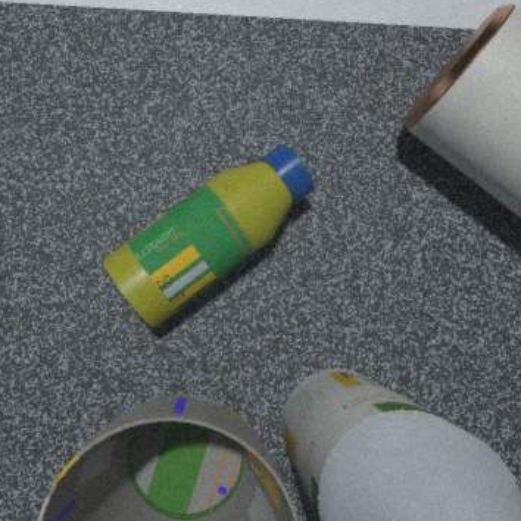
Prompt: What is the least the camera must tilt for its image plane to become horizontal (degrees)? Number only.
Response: 6

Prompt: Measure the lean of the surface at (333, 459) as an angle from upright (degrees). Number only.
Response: 0

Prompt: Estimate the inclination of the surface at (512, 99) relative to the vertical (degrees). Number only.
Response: 66

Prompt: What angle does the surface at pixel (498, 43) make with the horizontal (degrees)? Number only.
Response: 1

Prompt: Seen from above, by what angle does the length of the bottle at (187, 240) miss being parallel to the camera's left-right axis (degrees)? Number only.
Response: 38

